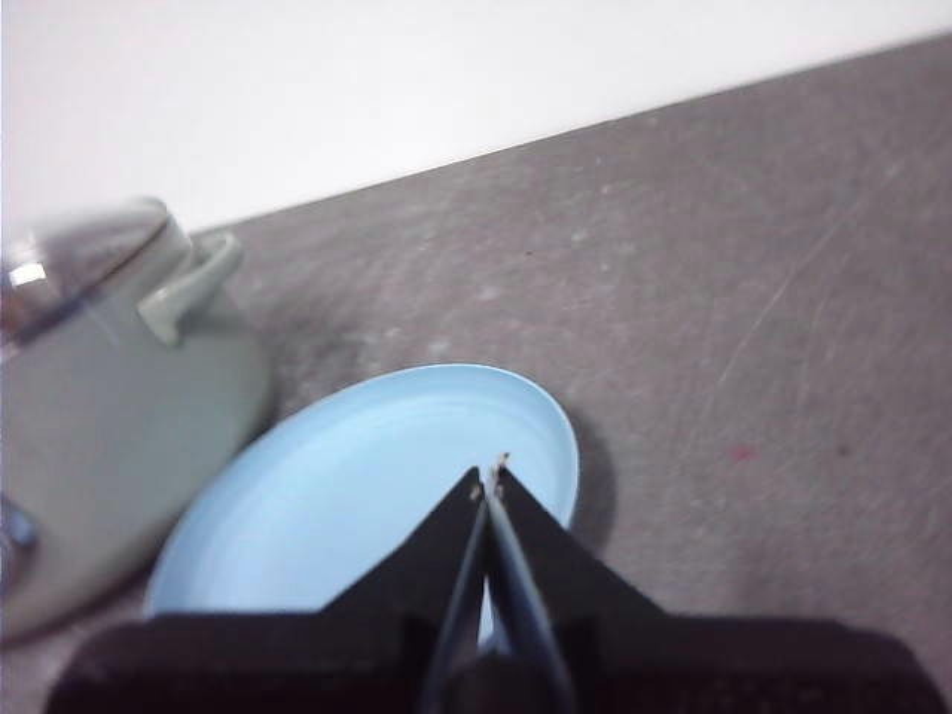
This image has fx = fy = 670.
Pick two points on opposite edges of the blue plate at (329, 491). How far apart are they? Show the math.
Physical size: about 20.0 cm
Edges: (161, 555), (567, 419)
Size in pixels = sqrt((567 - 161)^2 + (555 - 419)^2) = 428 px
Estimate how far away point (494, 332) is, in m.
0.44
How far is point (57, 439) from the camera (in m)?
0.29
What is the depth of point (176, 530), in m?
0.34
